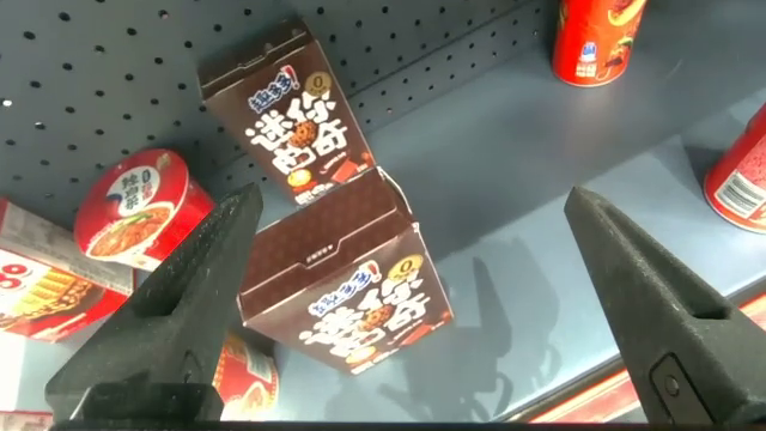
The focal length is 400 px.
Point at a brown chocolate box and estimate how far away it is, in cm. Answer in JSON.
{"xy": [341, 292], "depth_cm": 18.7}
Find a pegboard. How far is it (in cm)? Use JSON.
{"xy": [102, 58], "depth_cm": 26.7}
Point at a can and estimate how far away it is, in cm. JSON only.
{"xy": [596, 22], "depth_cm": 32.4}
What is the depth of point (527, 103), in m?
0.387
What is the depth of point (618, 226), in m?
0.094
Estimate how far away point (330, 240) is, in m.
0.177
